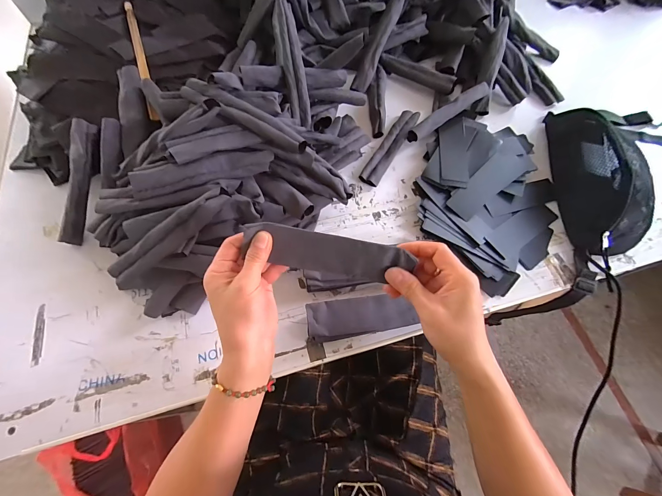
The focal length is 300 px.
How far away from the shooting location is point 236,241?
1.035 feet

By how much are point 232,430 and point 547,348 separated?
1.319 meters

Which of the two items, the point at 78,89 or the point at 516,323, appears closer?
the point at 78,89

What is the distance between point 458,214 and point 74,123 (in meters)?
0.605

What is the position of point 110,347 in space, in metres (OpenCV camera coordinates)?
(-0.290, 0.131, 0.392)

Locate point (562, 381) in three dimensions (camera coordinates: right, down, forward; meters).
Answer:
(0.858, 0.494, 1.101)

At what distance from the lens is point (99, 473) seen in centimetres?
78.3

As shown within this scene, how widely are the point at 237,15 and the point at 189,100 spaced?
1.108 feet

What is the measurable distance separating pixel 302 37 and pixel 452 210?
1.539 ft

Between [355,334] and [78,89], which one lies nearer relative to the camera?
[355,334]

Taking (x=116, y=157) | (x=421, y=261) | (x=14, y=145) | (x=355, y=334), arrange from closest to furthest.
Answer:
(x=421, y=261) < (x=355, y=334) < (x=116, y=157) < (x=14, y=145)

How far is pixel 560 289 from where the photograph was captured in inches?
17.59

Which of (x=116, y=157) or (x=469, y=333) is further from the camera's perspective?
(x=116, y=157)

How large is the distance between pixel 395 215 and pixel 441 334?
247 millimetres

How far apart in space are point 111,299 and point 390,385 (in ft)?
1.451

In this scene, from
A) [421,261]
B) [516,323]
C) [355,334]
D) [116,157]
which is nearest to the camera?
[421,261]

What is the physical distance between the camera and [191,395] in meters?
0.369

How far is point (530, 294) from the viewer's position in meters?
0.440

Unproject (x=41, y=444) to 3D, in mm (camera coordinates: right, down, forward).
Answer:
(-335, 227, 344)

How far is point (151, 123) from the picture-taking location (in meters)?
0.471

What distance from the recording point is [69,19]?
51.4 centimetres

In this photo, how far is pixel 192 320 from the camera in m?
0.408

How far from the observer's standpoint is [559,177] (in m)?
0.526
